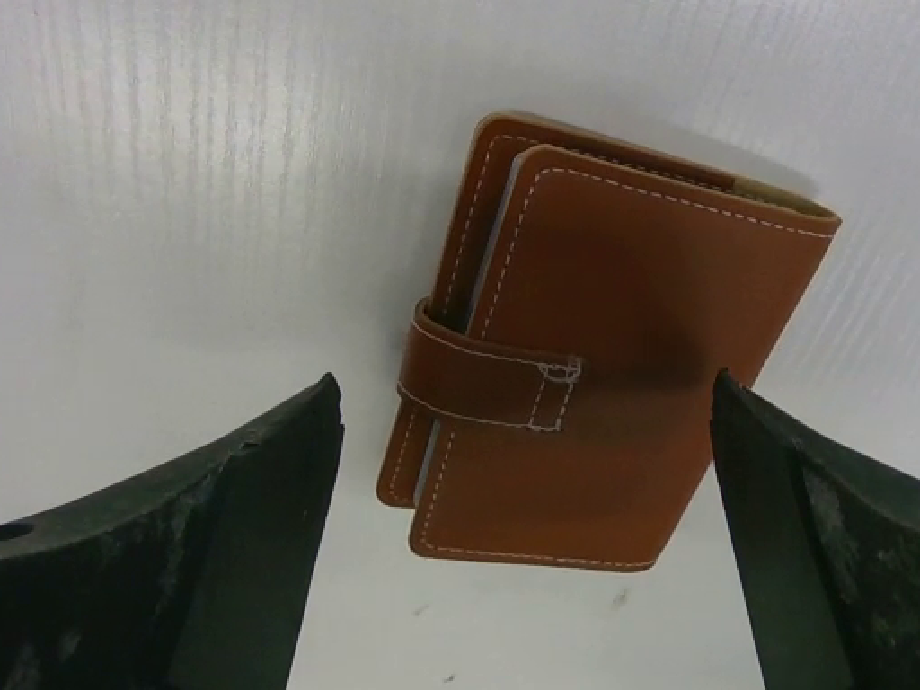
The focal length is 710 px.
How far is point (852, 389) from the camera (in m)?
0.184
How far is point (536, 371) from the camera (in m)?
0.147
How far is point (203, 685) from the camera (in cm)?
9.0
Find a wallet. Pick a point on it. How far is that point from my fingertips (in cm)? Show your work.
Where the fingertips would meet: at (524, 399), depth ≈ 14.9 cm
Wallet: at (613, 270), depth ≈ 13.9 cm
Ahead = object depth - fingertip depth = 13.9 - 14.9 = -1.0 cm
Right of the fingertips ≈ 1.8 cm
Down from the fingertips ≈ -2.7 cm
Distance = sqrt(ahead^2 + right^2 + down^2) = sqrt((-1.0)^2 + 1.8^2 + (-2.7)^2) = 3.4 cm
